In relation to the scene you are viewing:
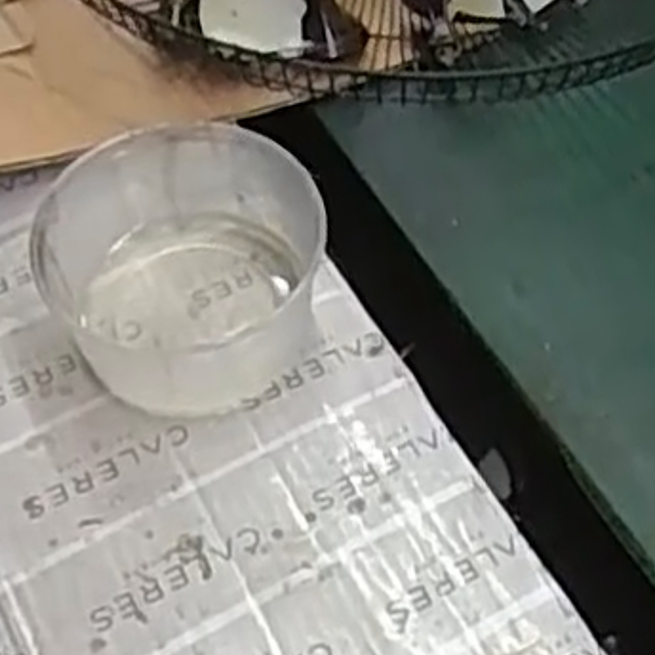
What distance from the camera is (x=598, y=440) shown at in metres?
0.539

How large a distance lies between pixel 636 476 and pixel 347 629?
0.146m

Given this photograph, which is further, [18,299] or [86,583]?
[18,299]

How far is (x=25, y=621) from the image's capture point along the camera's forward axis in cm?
48.8

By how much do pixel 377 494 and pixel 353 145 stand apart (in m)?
0.206

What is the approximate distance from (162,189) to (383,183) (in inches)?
5.14

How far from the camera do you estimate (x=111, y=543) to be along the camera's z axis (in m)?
0.500

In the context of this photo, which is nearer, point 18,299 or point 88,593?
point 88,593

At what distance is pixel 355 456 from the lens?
517 mm

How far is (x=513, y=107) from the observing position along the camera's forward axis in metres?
0.592

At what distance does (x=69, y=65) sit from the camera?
0.647m

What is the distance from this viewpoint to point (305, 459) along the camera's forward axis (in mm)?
517

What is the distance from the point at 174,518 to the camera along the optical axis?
50.3 centimetres

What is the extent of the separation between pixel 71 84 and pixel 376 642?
0.336 metres

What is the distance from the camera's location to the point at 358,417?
1.736ft

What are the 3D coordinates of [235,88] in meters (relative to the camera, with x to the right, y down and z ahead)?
(-0.047, -0.124, 0.631)

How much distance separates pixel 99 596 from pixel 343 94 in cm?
27.6

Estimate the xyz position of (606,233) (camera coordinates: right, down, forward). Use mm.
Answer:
(138, -47, 594)

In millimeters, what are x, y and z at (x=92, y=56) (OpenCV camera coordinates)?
(-123, -143, 649)

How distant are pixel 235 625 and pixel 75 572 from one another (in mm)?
68
